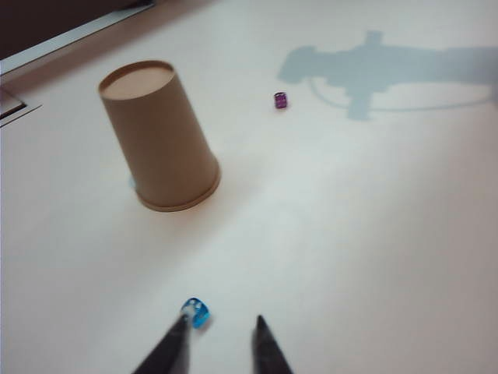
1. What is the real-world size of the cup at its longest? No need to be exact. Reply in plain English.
The physical length of the cup comes to roughly 4 in.
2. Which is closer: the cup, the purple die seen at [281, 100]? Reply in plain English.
Of the cup and the purple die seen at [281, 100], the camera is closer to the cup.
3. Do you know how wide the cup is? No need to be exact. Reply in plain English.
From the image, the width of the cup is estimated at 2 in.
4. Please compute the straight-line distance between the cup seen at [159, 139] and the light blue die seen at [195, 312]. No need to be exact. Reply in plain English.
The actual distance between the cup and the light blue die seen at [195, 312] is close to 4 in.
